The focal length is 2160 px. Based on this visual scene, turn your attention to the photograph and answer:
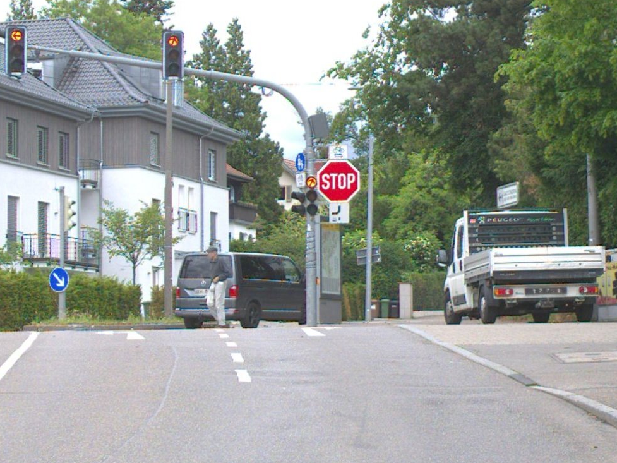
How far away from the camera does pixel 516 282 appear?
129 feet

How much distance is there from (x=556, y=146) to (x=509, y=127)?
31.3 feet

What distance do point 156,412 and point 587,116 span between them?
24029mm

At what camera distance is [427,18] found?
56.7 metres

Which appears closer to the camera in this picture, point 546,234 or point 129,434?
point 129,434

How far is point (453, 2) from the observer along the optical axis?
5384 centimetres

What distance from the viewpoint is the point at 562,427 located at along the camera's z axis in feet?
54.3

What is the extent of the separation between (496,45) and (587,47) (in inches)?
548

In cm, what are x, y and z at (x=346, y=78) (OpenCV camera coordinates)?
(99, -396, 5661)

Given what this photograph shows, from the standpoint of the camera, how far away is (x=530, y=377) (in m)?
21.8

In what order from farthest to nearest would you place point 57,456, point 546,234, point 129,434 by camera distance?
point 546,234 > point 129,434 > point 57,456

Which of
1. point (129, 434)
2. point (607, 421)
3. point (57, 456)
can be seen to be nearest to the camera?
point (57, 456)

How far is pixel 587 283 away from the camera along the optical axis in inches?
1550

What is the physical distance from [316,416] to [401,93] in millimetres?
39663

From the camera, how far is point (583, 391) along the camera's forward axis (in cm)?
1970

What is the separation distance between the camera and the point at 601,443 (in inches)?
611

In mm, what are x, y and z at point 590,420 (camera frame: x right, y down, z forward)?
(2240, 1496, 17230)

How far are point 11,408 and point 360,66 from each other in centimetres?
3839

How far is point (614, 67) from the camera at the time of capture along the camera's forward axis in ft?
129

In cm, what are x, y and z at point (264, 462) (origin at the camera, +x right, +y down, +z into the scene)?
(-29, 149, 1402)

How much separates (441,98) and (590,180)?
30.4ft
